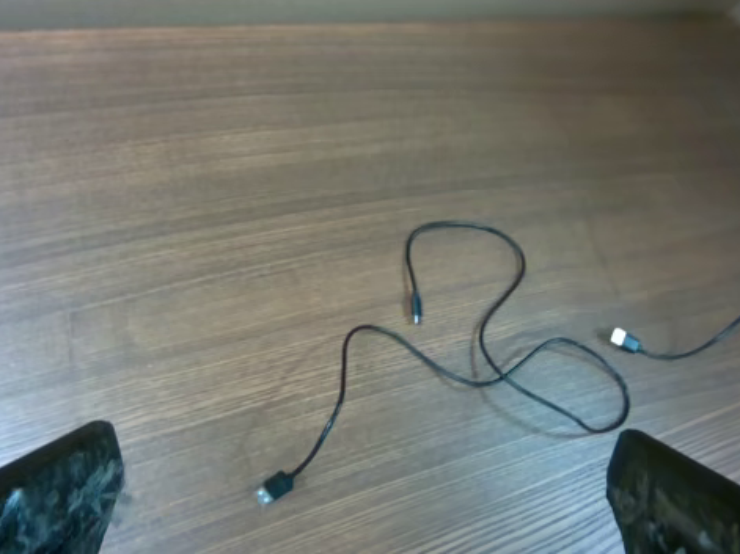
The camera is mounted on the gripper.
(1) To get my fingers lined up with the small plug seen at x=278, y=485, which way and how far do I move sideways, in cm? Answer in a sentence.
Solution: It's 6.4 centimeters to the left.
(2) How far does the arm still need to advance before the fingertips are even with the small plug seen at x=278, y=485, in cm? Tell me briefly.
Solution: Close to 17.9 centimeters.
